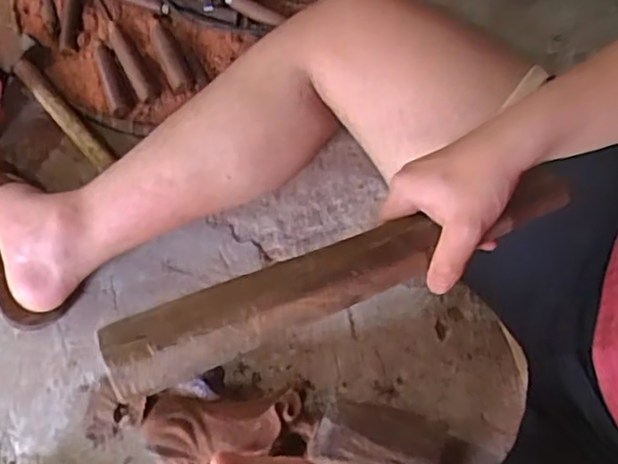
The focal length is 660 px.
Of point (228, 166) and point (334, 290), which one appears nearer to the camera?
point (334, 290)

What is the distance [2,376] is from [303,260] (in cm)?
47.2

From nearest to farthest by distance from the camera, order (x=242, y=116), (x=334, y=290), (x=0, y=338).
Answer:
(x=334, y=290), (x=242, y=116), (x=0, y=338)

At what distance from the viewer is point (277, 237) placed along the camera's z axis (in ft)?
2.598

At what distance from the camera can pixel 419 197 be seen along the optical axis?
18.08 inches

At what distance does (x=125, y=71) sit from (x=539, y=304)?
581 mm

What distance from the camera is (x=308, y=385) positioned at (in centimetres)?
71.0

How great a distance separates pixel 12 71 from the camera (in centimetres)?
85.1

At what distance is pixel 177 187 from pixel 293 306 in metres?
0.309

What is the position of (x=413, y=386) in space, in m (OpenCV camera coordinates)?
(0.113, 0.167, 0.710)

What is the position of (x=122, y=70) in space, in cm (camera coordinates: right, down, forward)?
(-23.9, -20.8, 84.3)

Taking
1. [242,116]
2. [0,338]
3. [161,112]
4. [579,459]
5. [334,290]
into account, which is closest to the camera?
[334,290]

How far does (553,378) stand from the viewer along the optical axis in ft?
1.770

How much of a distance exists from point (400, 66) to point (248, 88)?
6.11 inches

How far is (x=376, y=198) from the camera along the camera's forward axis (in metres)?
0.785

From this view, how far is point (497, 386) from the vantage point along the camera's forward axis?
702mm

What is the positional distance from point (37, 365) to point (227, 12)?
0.495 meters

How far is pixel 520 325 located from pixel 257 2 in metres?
0.533

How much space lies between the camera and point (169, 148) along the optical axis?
2.263ft

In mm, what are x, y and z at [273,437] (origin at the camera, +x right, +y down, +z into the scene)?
(-34, 196, 627)

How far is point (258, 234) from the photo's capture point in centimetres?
79.2

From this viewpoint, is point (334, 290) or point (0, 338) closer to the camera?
point (334, 290)

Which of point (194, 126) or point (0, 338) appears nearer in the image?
point (194, 126)
